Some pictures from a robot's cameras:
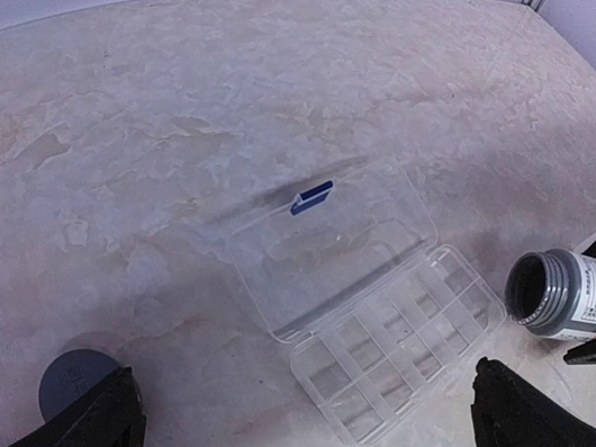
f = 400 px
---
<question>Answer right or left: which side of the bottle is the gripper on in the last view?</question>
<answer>left</answer>
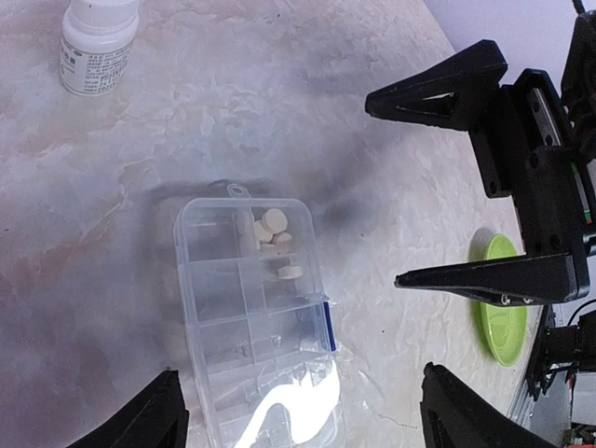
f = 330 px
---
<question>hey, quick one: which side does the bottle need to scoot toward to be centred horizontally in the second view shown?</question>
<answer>right</answer>
